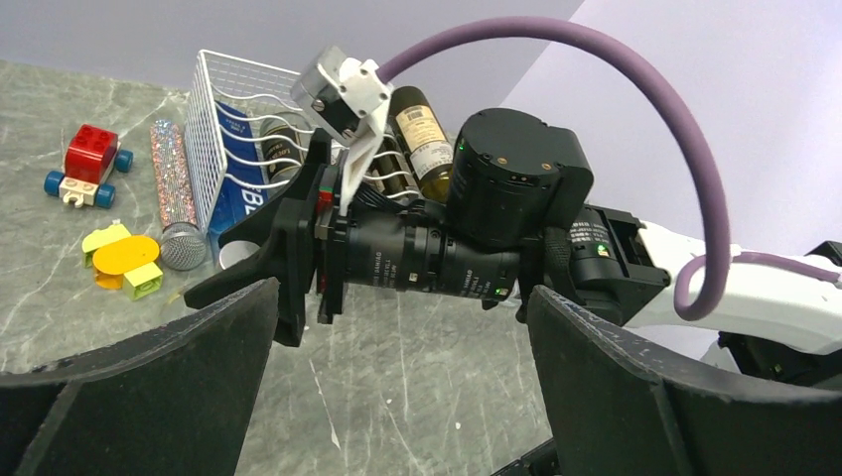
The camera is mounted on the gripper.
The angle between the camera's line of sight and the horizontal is 39°.
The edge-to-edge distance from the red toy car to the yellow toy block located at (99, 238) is 0.041 m.
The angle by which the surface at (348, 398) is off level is 0°.
